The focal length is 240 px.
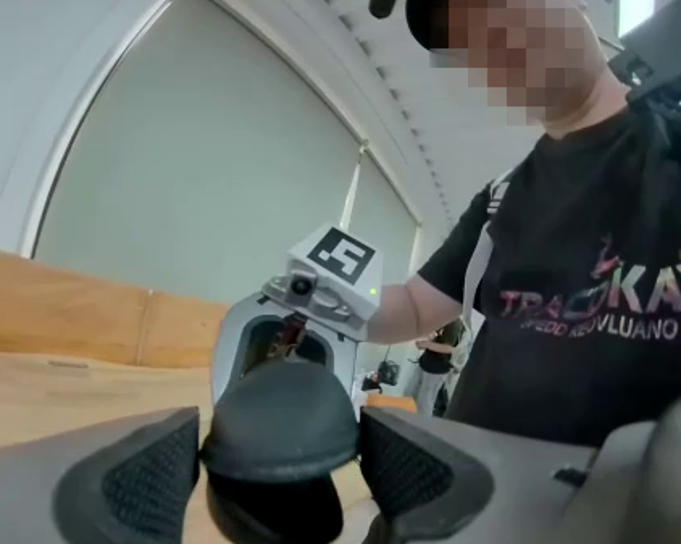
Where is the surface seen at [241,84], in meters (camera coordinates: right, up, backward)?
(-0.460, 1.009, -1.051)

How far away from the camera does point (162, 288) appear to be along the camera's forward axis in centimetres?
81.8

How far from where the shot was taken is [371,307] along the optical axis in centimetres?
21.3

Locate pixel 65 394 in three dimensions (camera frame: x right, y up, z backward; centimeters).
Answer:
(-57.8, -26.4, -27.0)

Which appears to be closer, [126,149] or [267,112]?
[126,149]

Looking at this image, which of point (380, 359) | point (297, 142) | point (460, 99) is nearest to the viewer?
point (297, 142)

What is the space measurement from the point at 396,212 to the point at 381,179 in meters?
0.461

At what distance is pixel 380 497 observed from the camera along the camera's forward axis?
67mm

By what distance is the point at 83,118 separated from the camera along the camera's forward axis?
49.5 cm

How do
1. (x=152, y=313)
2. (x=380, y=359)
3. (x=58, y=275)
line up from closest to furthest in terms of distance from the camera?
(x=58, y=275) → (x=152, y=313) → (x=380, y=359)

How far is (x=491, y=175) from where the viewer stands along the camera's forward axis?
254.9 cm

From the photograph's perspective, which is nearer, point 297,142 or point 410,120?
point 297,142

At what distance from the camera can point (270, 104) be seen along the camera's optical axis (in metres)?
1.224

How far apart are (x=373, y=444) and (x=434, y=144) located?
2804mm

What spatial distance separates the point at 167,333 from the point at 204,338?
0.519ft

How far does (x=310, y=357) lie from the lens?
0.665 feet

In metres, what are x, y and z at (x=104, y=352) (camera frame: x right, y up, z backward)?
(-0.704, -0.241, -0.489)

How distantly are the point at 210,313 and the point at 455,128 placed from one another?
248.8 centimetres

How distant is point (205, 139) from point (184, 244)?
505 mm

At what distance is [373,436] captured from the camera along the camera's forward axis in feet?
0.254

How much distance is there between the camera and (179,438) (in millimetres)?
54

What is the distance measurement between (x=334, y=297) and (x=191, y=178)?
1028mm

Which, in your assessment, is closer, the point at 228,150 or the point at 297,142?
the point at 228,150
